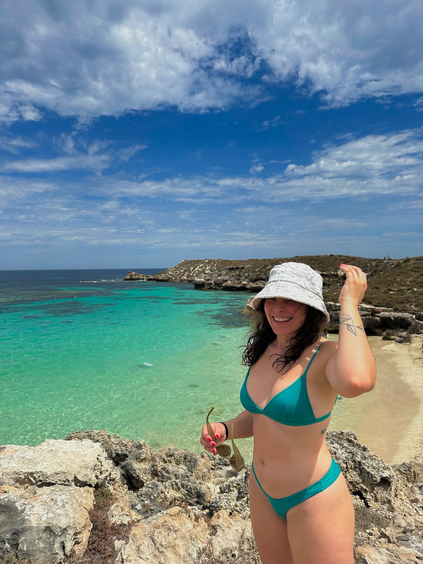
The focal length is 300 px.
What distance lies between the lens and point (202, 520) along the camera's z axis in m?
2.83

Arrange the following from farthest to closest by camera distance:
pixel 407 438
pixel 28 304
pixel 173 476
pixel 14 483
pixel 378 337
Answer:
pixel 28 304 > pixel 378 337 > pixel 407 438 > pixel 173 476 > pixel 14 483

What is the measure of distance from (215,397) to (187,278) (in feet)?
203

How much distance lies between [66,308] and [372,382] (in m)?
31.3

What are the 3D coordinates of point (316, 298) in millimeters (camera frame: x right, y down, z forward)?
(586, 94, 1684)

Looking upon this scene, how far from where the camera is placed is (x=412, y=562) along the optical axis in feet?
6.63

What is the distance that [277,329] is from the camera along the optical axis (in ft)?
5.73

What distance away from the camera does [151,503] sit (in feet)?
12.0

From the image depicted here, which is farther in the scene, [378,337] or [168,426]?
[378,337]

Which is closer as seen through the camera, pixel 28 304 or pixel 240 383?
pixel 240 383

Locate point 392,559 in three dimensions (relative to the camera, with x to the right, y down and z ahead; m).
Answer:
(1.25, 1.92, 2.10)

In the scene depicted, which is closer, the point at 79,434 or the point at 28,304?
the point at 79,434

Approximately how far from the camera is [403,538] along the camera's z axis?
2506 millimetres

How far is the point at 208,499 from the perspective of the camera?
3.72 meters

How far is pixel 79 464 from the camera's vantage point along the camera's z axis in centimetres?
369

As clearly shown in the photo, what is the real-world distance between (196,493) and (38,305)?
33080 millimetres

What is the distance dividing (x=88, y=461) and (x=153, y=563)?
1.82 meters

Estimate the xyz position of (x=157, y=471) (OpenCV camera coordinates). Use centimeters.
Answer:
(-75, 266, 426)

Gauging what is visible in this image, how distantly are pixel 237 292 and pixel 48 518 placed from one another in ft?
145

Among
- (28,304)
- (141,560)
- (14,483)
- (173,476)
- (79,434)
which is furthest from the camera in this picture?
(28,304)

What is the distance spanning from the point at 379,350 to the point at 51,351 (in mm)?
14946

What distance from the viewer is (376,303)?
797 inches

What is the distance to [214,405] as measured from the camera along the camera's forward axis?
28.9ft
